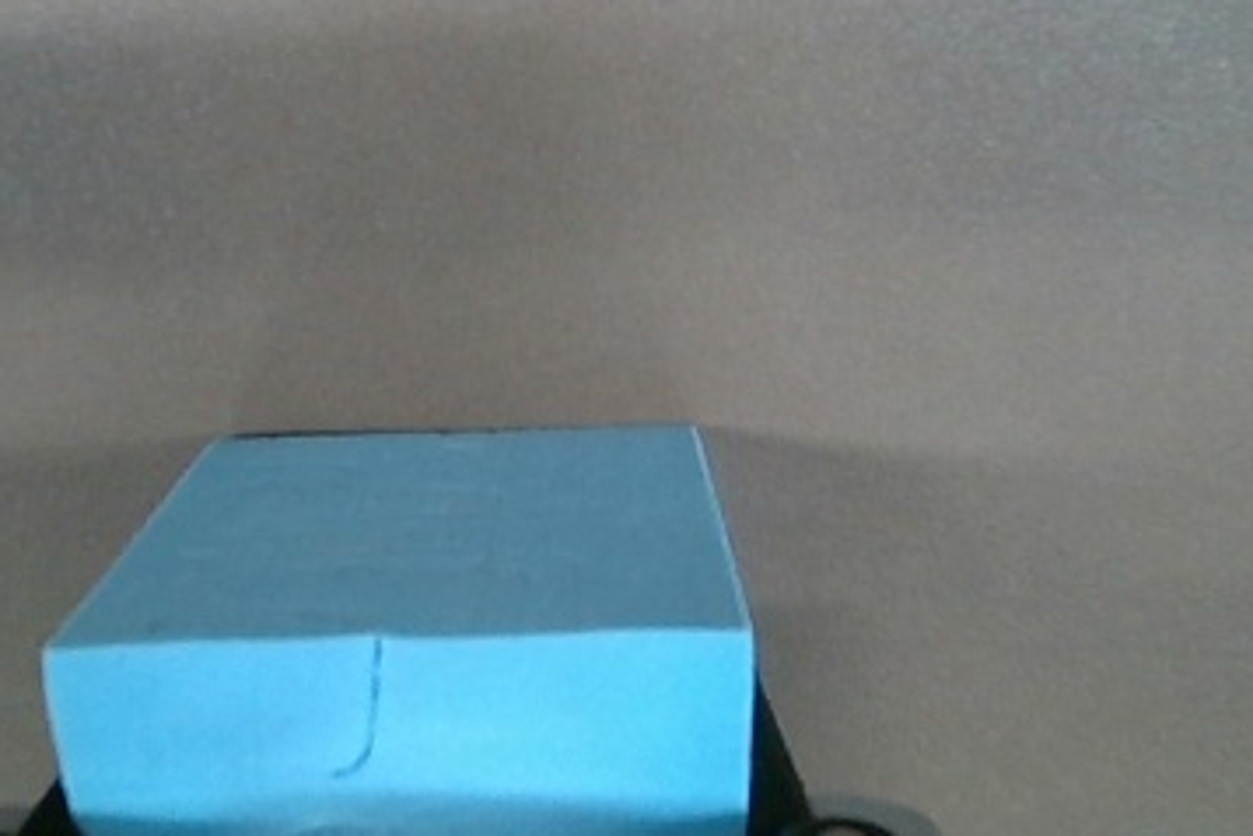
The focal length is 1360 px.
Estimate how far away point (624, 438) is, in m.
0.16
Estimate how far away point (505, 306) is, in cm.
16.7
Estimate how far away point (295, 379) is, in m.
0.17
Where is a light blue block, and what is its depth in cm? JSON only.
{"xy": [397, 694], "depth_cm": 11.6}
